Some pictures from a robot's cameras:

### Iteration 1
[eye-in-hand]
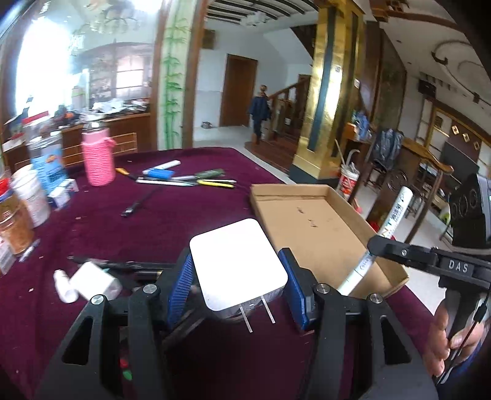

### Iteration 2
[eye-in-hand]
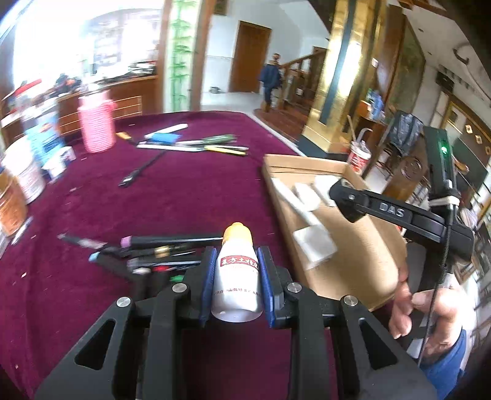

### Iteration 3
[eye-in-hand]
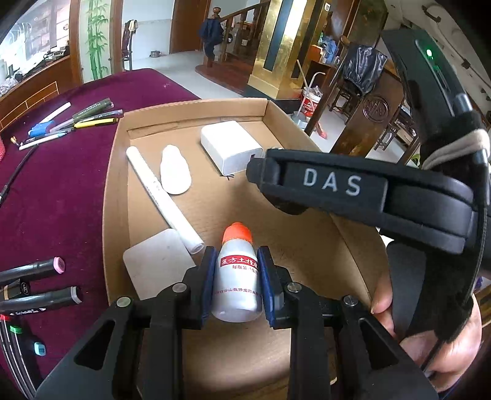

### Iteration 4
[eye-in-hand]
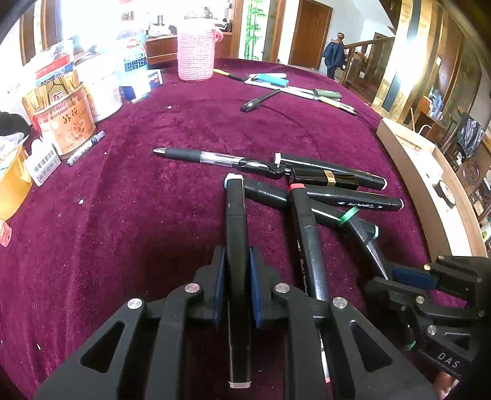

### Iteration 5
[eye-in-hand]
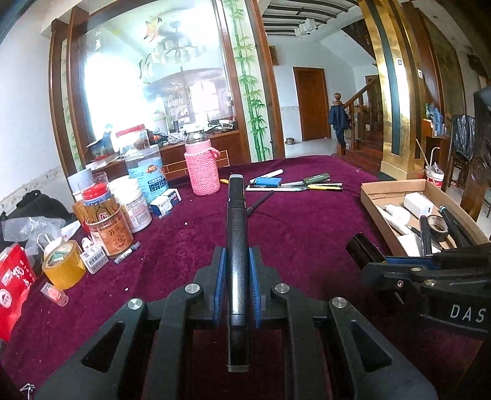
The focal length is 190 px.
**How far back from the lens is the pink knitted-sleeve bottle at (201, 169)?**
Approximately 46.8 centimeters.

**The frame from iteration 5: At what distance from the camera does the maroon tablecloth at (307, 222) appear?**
I'd estimate 32.6 centimeters.

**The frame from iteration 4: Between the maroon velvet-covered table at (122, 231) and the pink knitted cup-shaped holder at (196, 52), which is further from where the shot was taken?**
I'd go with the pink knitted cup-shaped holder.

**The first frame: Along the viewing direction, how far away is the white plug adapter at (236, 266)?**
Looks like 9.7 centimeters.

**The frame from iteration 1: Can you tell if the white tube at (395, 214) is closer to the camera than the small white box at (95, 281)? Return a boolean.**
True

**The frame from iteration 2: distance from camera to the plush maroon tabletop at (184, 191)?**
Somewhere near 30.2 centimeters.

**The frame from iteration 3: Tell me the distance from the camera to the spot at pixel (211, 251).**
It's roughly 11.0 centimeters from the lens.

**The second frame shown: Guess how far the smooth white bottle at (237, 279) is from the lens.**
9.0 centimeters.

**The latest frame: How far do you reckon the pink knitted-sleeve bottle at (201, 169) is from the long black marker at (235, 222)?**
36.3 centimeters or so.

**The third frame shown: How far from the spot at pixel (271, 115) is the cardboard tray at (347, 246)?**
Close to 19.6 centimeters.

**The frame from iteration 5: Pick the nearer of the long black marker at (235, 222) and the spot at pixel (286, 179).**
Pretty sure it's the long black marker at (235, 222).

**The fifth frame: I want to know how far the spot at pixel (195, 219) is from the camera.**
Somewhere near 39.4 centimeters.

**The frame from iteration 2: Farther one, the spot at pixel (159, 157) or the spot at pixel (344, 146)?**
The spot at pixel (344, 146), it's more distant.

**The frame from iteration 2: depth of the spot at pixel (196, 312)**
Looks like 6.8 centimeters.

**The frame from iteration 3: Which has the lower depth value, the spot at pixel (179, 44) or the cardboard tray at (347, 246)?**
The cardboard tray at (347, 246), I think.

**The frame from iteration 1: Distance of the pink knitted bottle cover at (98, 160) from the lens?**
I'd say 36.2 centimeters.

